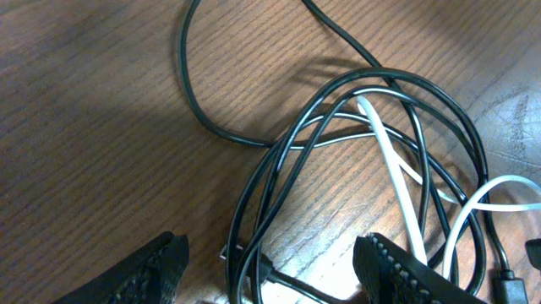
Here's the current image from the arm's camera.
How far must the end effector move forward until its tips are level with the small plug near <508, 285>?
3.1 cm
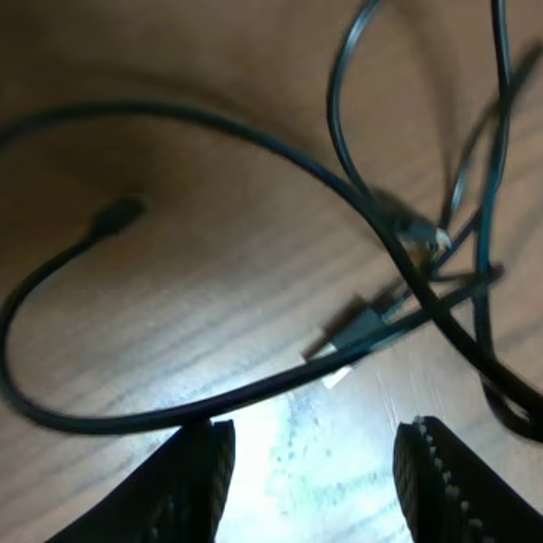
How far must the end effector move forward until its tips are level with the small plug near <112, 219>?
8.4 cm
